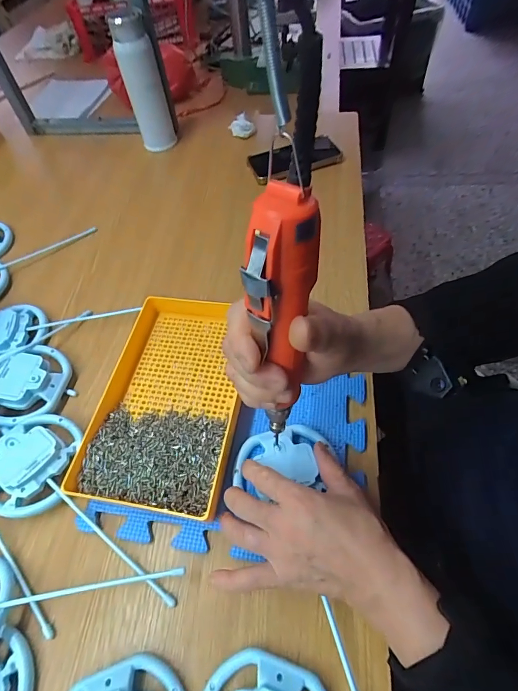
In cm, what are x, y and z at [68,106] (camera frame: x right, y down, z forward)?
(-55.8, -69.8, 109.6)

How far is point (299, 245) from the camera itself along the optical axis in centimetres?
19.1

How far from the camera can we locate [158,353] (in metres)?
0.464

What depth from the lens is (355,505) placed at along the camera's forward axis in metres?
0.300

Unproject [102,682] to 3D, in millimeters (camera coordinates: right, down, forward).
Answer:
(-121, 261, 290)

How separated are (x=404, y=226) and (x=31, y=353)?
1.814 metres

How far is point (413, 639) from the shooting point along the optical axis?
0.816 feet

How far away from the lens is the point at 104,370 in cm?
47.9

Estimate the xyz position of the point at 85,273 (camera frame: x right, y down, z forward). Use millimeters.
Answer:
(-291, -121, 629)

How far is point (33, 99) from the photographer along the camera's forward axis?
1.103m

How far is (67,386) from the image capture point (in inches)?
18.31

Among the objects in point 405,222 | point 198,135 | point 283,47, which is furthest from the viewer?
point 405,222

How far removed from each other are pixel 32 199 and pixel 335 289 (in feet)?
2.475

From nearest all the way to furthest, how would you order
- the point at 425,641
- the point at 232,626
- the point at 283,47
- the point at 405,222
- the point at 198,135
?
the point at 283,47 → the point at 425,641 → the point at 232,626 → the point at 198,135 → the point at 405,222

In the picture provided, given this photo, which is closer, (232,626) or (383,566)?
(383,566)

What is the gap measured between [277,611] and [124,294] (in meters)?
0.530

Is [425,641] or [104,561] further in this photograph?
[104,561]

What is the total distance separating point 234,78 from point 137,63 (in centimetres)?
48.2

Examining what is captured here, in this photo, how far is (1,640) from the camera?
0.323m

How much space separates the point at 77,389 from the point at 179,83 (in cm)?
92.2

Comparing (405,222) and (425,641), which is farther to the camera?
(405,222)

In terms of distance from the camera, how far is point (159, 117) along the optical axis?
2.450 feet

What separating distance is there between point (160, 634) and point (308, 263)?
1.096 ft
